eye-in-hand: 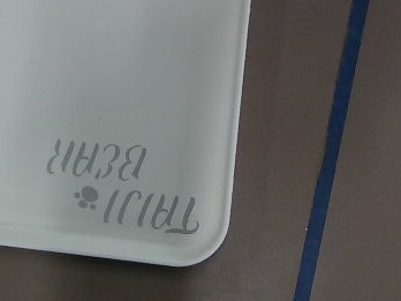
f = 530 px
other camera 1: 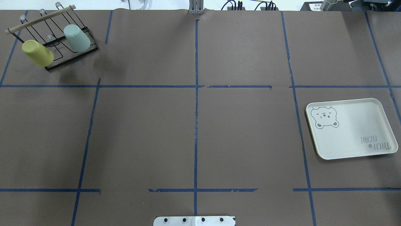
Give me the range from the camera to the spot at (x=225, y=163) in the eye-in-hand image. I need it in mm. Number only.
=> 347
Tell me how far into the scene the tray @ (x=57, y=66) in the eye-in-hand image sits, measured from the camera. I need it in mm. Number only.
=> 349
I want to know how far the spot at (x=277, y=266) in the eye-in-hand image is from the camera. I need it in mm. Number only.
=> 354
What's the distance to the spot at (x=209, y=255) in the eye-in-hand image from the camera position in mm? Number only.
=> 346
